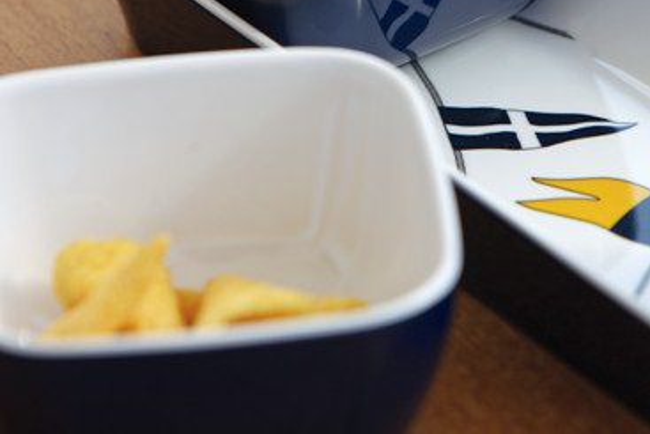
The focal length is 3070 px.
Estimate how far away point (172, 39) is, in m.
0.647
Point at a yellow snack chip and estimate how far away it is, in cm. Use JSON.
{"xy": [261, 302], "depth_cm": 51.9}
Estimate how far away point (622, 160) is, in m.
0.624
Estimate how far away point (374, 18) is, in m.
0.623
